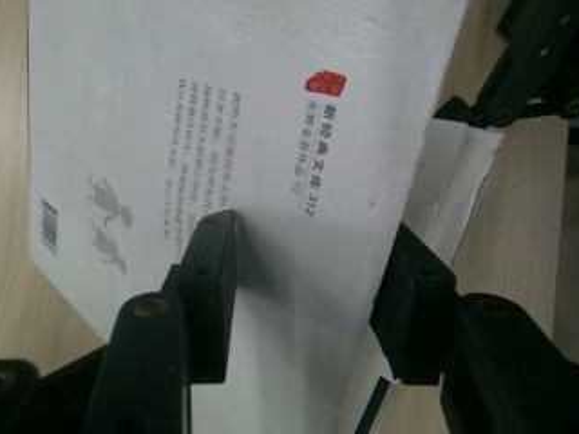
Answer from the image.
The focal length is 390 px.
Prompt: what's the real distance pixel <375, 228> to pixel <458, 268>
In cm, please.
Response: I get 16.4 centimetres.

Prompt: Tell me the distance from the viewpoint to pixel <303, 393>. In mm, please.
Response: The depth is 104 millimetres.

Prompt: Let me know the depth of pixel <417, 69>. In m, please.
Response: Roughly 0.078 metres from the viewpoint.

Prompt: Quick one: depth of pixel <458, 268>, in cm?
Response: I'd say 22.8 centimetres.

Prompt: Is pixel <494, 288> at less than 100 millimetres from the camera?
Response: No.

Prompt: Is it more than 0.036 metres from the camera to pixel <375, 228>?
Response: Yes.

